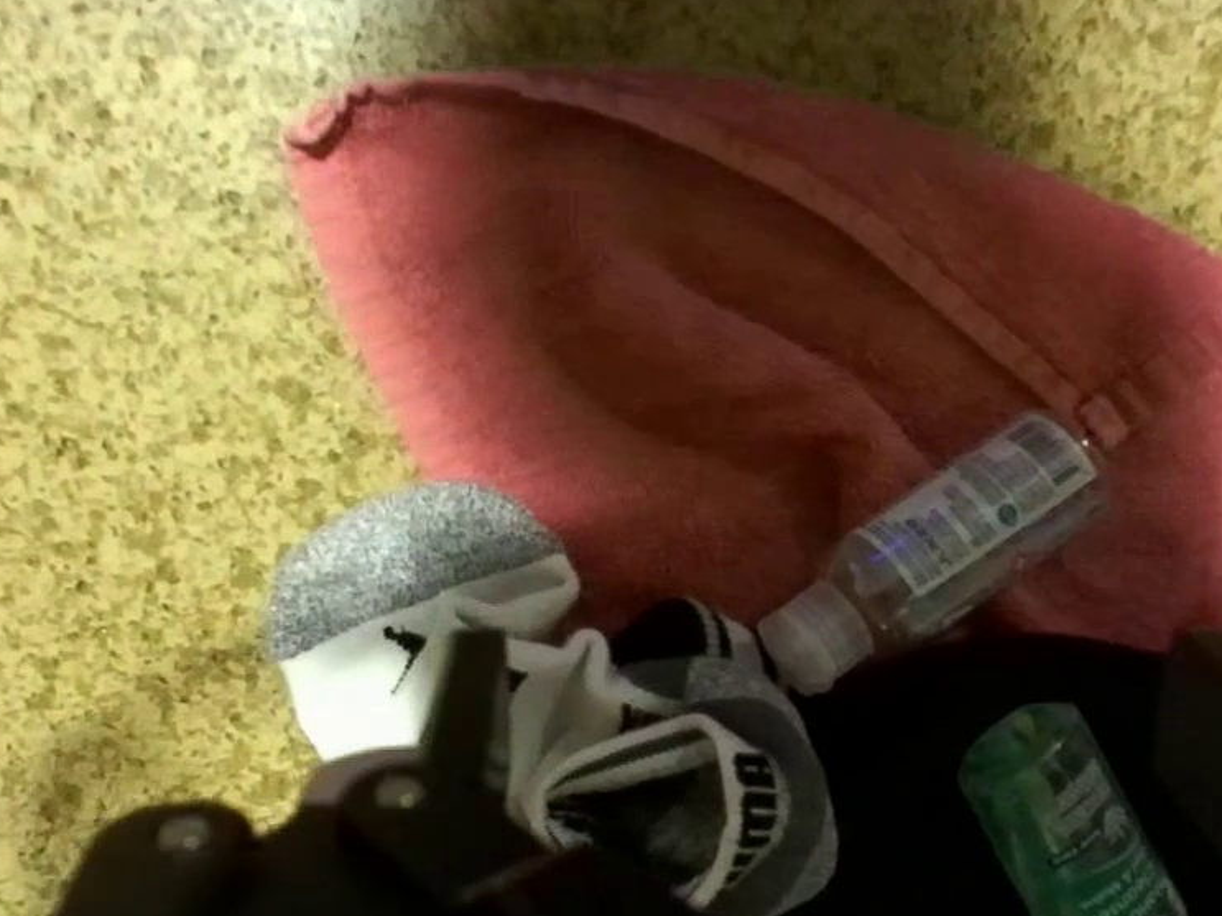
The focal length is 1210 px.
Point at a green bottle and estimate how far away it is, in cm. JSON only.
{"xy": [1035, 778], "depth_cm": 31.7}
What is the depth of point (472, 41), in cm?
29.9
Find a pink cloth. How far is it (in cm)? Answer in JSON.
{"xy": [712, 293], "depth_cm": 31.7}
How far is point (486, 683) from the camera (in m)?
0.14
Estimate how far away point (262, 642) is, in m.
0.34
